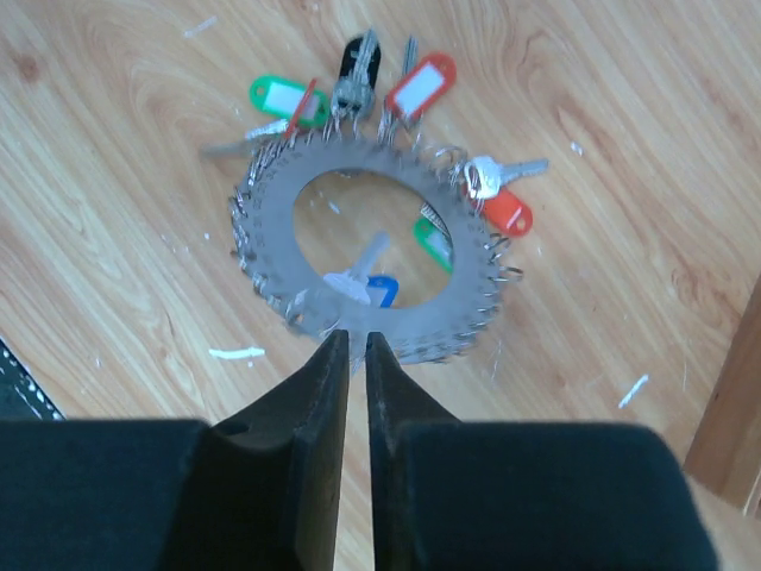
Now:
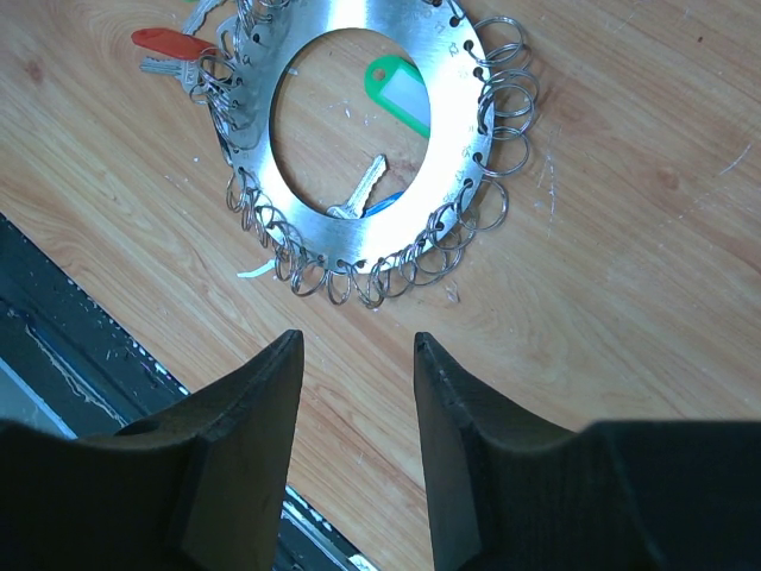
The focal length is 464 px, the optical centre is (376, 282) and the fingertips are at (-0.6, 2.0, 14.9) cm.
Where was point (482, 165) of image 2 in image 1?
[461, 337]
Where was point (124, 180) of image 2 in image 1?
[104, 219]
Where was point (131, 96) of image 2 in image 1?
[153, 151]
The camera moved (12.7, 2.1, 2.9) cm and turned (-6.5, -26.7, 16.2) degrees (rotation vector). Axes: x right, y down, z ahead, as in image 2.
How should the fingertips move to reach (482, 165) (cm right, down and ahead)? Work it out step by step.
Match in image 1: (461, 337)
Lens distortion: small
Without the rotation = (461, 337) rotated by (6.5, 26.7, -16.2) degrees = (730, 223)
Shift in x = 730 − 482 = 248 px
Pixels from centre = 730 − 376 = 354 px
Depth = (focal length × move right − pixels from centre × move ahead) / shift = (464 × 12.7 − 354 × 2.9) / 248 = (5892.8 − 1026.6) / 248 = 4866.2 / 248 = 19.6 cm
Right of the camera = (x − centre x) × depth / focal length = (482 − 376) × 19.6 / 464 = 4.5 cm
Down from the camera = (y − centre y) × depth / focal length = (165 − 282) × 19.6 / 464 = -4.9 cm
Offset = (right, down, depth) − fingertips = (4.5, -4.9, 19.6) − (-0.6, 2.0, 14.9) = (5.1, -6.9, 4.7) cm
Is that point where the fingertips would close? no
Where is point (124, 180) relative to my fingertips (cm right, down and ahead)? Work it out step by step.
Match in image 1: (104, 219)
Lens distortion: small
Without the rotation = (104, 219) rotated by (6.5, 26.7, -16.2) degrees = (330, 218)
Shift in x = 330 − 124 = 206 px
Pixels from centre = 330 − 376 = -46 px
Depth = (focal length × move right − pixels from centre × move ahead) / shift = (464 × 12.7 − (-46) × 2.9) / 206 = (5892.8 − (-133.4)) / 206 = 6026.2 / 206 = 29.3 cm
Right of the camera ≈ -16.2 cm
Down from the camera ≈ -6.5 cm
Offset = (right, down, depth) − fingertips = (-16.2, -6.5, 29.3) − (-0.6, 2.0, 14.9) = (-15.6, -8.5, 14.4) cm
Is that point where the fingertips would close? no
